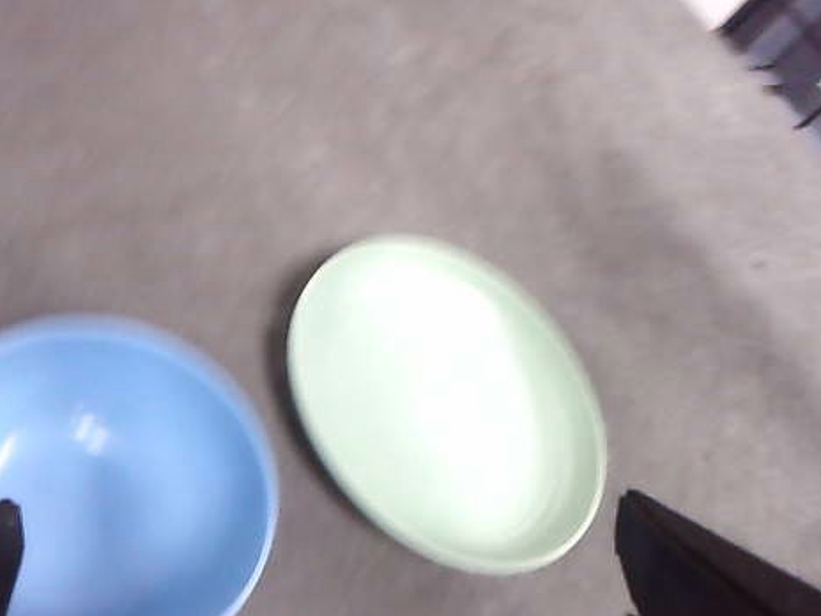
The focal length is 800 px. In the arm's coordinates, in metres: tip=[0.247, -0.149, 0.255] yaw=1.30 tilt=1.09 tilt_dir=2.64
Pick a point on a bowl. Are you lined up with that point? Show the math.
Bowl: at (89, 492)
Spot straight below the gripper: below the picture
Gap right in the picture ~ -0.013 m
Gap up in the picture ~ 0.104 m
Picture right, in the arm's axes = (cos(yaw), sin(yaw)) = (cos(1.30), sin(1.30)) = (0.267, 0.964)
Picture up, in the arm's axes = (-sin(yaw), cos(yaw)) = (-0.964, 0.267)
Move = gap right * picture right + gap up * picture up = -0.013 * (0.267, 0.964) + 0.104 * (-0.964, 0.267) = (-0.104, 0.015) m
Target = tip + move = (0.247, -0.149) + (-0.104, 0.015) = (0.143, -0.134) m
Distance to move = sqrt((-0.104)**2 + 0.015**2) = 0.105 m
Lined up (within 0.02 m)? 0.105 >= 0.02, so no
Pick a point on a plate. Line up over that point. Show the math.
Plate: at (443, 404)
Spot straight below the gripper: below the picture
Gap right in the picture ~ 0.169 m
Gap up in the picture ~ 0.197 m
Picture right, in the arm's axes = (cos(yaw), sin(yaw)) = (cos(1.30), sin(1.30)) = (0.267, 0.964)
Picture up, in the arm's axes = (-sin(yaw), cos(yaw)) = (-0.964, 0.267)
Move = gap right * picture right + gap up * picture up = 0.169 * (0.267, 0.964) + 0.197 * (-0.964, 0.267) = (-0.145, 0.216) m
Target = tip + move = (0.247, -0.149) + (-0.145, 0.216) = (0.102, 0.067) m
Distance to move = sqrt((-0.145)**2 + 0.216**2) = 0.260 m
Lined up already (within 0.02 m)? 0.260 >= 0.02, so no
